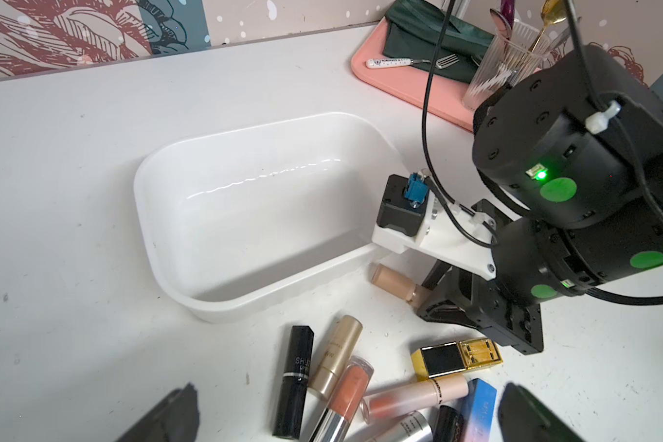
Distance from the end of the fingers to the beige lipstick near x=396, y=282, please. Roughly is fine.
22 cm, roughly.

How far are you from the white storage box near x=262, y=213? Measure from the fingertips. Roughly is fine.
The gap is 27 cm.

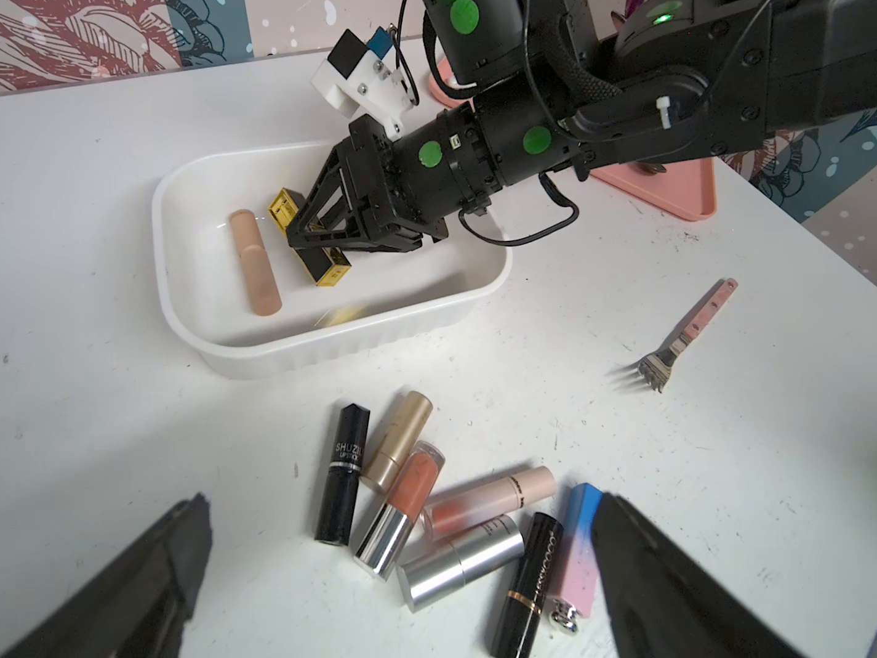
Distance from the end of the fingers to the fork near x=676, y=341, please. Roughly is fine.
38 cm, roughly.

How far are you from the square black-and-gold lipstick near x=330, y=268? Measure from the fingertips. Roughly is fine.
The gap is 22 cm.

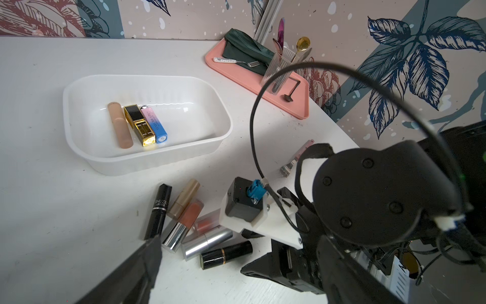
Distance from the end of the fingers to the silver tube near x=208, y=243, please. Roughly is fine.
18 cm, roughly.

How far are you from the orange gloss near x=185, y=221? Measure from the fingertips. Roughly is fine.
The gap is 19 cm.

